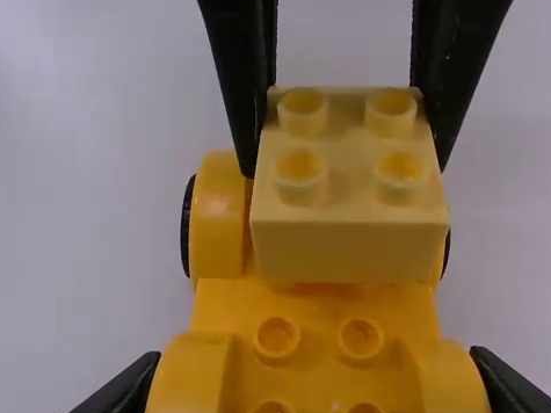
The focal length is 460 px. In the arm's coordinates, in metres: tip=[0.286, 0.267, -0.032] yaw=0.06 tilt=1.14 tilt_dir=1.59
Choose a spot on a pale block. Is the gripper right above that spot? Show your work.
Pale block: at (348, 222)
Where the gripper would land: (318, 376)
Gap right in the picture ≈ 0.003 m
Gap up in the picture ≈ 0.013 m
Picture right, in the arm's axes = (cos(yaw), sin(yaw)) = (cos(0.06), sin(0.06)) = (0.998, 0.060)
Picture up, in the arm's axes = (-sin(yaw), cos(yaw)) = (-0.060, 0.998)
Move = gap right × picture right + gap up × picture up = 0.003 × (0.998, 0.060) + 0.013 × (-0.060, 0.998) = (0.002, 0.013) m
New position = tip + move = (0.286, 0.267) + (0.002, 0.013) = (0.288, 0.280) m
Distance to move = √(0.002² + 0.013²) = 0.013 m
Lined up (within 0.02 m)? 0.013 < 0.02, so yes
